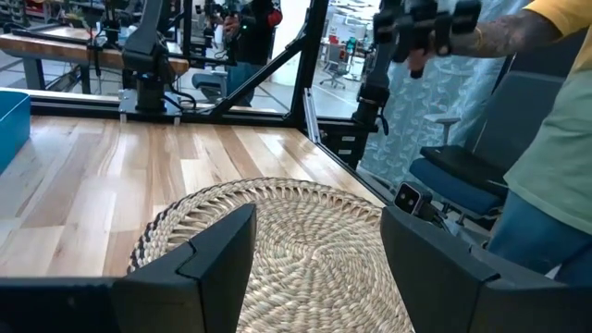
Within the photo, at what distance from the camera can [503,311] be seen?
53 mm

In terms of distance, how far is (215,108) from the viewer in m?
0.762

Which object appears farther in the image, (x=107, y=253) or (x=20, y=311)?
(x=107, y=253)

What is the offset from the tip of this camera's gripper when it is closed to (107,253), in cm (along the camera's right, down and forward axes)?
(-20.9, 7.0, 20.0)

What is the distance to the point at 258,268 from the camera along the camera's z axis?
326 mm

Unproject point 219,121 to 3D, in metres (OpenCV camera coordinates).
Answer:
(-0.201, -0.120, 0.766)

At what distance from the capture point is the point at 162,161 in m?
0.522

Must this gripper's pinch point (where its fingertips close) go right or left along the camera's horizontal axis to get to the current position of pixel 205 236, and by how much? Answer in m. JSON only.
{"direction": "left", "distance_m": 0.033}

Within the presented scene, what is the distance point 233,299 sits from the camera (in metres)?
0.080

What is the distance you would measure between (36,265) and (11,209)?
0.362ft

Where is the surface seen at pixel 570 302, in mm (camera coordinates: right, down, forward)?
(38, 19, 42)

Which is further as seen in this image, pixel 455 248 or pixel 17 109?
pixel 17 109

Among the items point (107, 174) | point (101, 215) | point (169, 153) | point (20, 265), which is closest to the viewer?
point (20, 265)

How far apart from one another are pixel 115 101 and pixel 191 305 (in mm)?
770

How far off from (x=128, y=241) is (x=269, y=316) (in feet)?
0.591

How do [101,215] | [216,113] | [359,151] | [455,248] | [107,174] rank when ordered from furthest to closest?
[359,151] > [216,113] > [107,174] > [101,215] > [455,248]

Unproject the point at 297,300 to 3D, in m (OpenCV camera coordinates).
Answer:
(-0.001, 0.132, 0.299)

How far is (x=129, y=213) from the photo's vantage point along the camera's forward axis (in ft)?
1.241

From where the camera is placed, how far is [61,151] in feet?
1.589

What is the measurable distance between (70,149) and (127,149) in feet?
0.271

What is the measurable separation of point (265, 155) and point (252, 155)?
0.101 ft

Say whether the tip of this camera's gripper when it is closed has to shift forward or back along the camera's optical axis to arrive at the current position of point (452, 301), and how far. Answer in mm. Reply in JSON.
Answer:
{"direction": "back", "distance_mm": 43}

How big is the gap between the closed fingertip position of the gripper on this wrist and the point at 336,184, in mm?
469

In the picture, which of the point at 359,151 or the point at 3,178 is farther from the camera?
the point at 359,151

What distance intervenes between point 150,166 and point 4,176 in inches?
6.97

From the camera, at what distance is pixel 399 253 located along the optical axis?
3.64 inches

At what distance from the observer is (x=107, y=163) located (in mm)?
478
